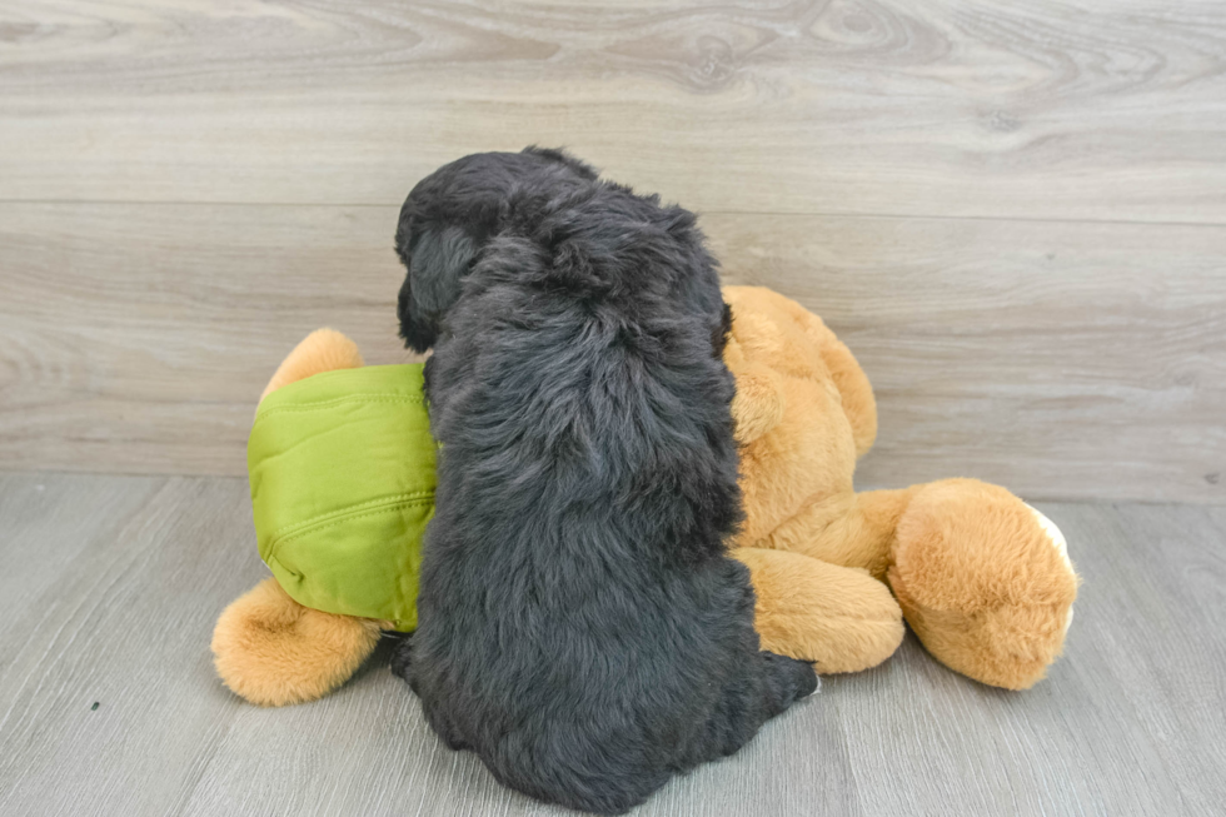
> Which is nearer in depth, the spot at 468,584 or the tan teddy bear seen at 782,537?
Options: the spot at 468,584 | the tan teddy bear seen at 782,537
the spot at 468,584
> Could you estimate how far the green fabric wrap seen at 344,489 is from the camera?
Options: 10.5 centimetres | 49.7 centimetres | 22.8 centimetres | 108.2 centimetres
49.7 centimetres
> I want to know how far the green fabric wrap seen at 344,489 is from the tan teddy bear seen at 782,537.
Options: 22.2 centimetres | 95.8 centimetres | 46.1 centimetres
22.2 centimetres
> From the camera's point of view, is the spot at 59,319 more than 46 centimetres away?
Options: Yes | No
Yes
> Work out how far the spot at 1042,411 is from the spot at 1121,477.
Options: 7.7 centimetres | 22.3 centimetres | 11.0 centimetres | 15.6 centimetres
7.7 centimetres
